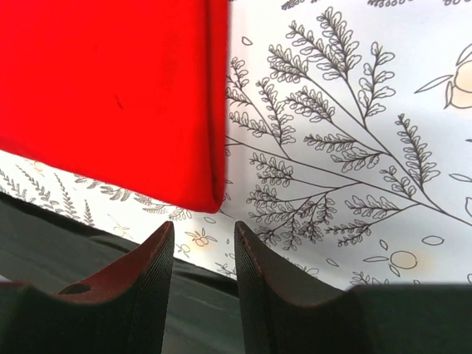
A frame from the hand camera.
The z-distance from the camera to the red cloth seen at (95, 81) is 14.0 cm.
To be in line with the red cloth, the fingertips should slide 4.6 cm to the left.
